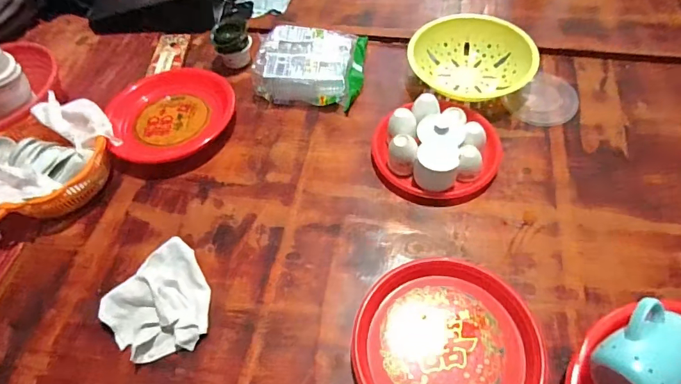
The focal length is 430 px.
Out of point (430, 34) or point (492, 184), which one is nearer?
point (492, 184)

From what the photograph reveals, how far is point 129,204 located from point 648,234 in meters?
0.883

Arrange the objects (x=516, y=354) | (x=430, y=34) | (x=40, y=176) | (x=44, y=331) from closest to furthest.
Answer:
1. (x=516, y=354)
2. (x=44, y=331)
3. (x=40, y=176)
4. (x=430, y=34)

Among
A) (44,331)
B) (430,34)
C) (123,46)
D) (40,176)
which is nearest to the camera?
(44,331)

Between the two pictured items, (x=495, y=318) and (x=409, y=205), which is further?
(x=409, y=205)

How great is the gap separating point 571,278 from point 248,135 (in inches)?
24.47

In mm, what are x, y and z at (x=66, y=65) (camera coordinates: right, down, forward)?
(-658, -304, 1034)

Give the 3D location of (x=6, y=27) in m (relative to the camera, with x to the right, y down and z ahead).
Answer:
(-0.829, -0.406, 1.072)

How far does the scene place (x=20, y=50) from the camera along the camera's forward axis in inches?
33.34

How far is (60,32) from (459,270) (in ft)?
3.732

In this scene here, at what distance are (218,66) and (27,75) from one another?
370mm

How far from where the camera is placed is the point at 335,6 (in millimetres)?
1039

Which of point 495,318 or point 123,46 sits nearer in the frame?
point 495,318

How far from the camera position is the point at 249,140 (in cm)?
84.6

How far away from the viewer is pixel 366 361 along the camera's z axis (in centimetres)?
59.0

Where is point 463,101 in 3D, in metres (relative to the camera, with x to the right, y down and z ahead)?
(0.252, -0.184, 0.870)

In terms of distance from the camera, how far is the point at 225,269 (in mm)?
690

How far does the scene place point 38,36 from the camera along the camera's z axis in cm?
110.0

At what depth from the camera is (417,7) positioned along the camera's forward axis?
1.035 metres

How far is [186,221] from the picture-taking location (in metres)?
0.751

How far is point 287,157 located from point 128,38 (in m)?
0.579

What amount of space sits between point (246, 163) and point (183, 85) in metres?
0.228

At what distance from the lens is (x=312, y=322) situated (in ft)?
2.087
